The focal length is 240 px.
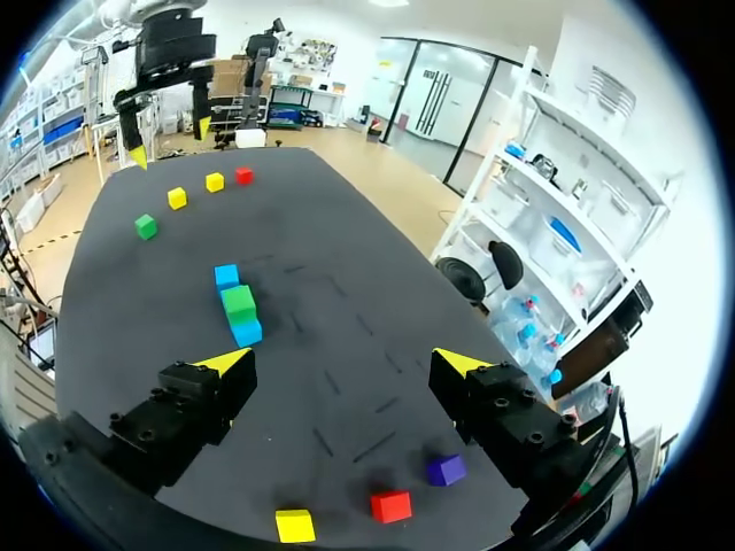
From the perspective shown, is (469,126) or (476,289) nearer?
(476,289)

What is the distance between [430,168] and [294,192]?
350.7 cm

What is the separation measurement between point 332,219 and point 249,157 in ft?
1.20

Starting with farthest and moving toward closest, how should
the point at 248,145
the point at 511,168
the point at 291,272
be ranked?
the point at 248,145
the point at 511,168
the point at 291,272

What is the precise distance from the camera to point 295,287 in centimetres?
33.9

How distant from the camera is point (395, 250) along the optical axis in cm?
46.6

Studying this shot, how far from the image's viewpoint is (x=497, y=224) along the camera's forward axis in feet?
4.14

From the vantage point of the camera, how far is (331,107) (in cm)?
388.3

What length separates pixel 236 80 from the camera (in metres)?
2.11

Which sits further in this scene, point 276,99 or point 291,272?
point 276,99

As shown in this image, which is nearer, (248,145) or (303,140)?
(248,145)

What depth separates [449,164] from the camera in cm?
315.3

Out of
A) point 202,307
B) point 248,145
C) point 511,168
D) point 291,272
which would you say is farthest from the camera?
point 248,145

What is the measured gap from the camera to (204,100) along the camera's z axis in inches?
8.74

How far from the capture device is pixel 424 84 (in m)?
2.95

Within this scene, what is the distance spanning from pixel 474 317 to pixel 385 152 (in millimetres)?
3764

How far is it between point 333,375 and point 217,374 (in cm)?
21.3

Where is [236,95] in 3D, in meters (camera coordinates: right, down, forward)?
(-1.376, -2.062, 2.138)

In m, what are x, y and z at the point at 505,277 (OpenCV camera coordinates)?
(0.756, 0.050, 1.010)

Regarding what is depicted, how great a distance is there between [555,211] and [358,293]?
1660 mm

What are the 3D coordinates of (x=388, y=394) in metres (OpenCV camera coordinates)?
(0.046, 0.153, 0.260)

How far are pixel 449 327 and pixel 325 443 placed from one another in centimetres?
25.9

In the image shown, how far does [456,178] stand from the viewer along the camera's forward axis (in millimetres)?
3146
